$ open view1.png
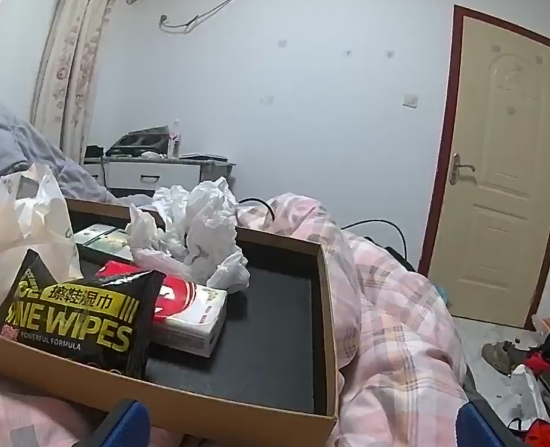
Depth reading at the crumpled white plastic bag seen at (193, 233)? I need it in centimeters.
28
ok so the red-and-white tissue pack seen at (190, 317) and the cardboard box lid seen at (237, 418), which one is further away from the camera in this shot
red-and-white tissue pack
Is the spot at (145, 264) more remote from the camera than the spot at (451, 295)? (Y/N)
N
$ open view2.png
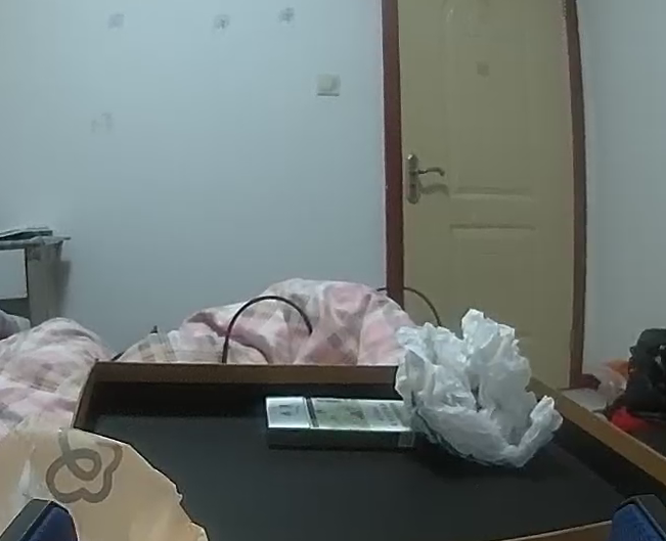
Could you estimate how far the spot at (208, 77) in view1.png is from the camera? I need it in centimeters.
214
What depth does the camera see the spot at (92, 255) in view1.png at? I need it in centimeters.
28
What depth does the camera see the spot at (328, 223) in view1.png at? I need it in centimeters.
49
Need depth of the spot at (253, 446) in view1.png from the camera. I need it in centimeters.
16
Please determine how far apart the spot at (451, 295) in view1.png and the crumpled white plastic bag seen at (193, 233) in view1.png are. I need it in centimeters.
209
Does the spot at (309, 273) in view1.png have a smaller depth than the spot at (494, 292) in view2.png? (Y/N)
Y
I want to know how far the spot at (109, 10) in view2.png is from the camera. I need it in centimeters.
204
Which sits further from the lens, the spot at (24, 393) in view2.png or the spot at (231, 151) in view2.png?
spot at (231, 151) in view2.png
